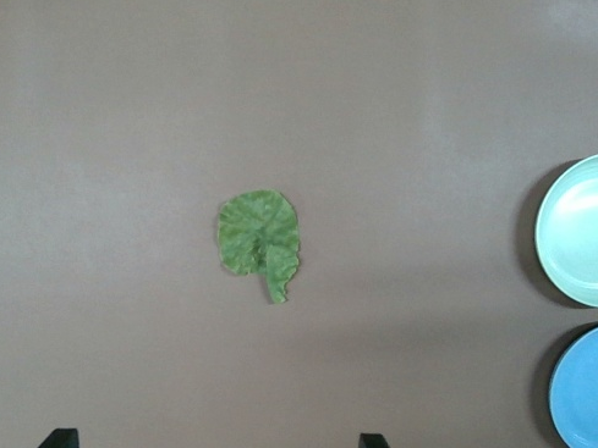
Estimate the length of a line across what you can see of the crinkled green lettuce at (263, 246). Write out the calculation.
Physical size ≈ 10.3 cm
Edge pixels: (219, 246), (299, 246)
Size in the image = 299 - 219 = 80 px
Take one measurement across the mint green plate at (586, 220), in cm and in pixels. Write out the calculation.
Physical size ≈ 18.7 cm
Edge pixels: (586, 159), (586, 304)
Size in the image = 304 - 159 = 145 px
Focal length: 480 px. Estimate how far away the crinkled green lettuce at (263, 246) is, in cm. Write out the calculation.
Depth = focal length * physical size / size in the image = 480 * 10.3 / 80 = 61.8 cm
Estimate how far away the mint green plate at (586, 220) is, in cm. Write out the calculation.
Depth = focal length * physical size / size in the image = 480 * 18.7 / 145 = 61.9 cm
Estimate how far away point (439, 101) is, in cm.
61.0
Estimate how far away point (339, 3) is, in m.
0.600
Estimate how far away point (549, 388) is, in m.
0.633
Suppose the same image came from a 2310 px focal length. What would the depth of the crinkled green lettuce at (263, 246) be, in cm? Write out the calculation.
Depth = focal length * physical size / size in the image = 2310 * 10.3 / 80 = 297.4 cm
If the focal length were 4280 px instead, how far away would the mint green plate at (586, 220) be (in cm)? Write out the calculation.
Depth = focal length * physical size / size in the image = 4280 * 18.7 / 145 = 552.0 cm
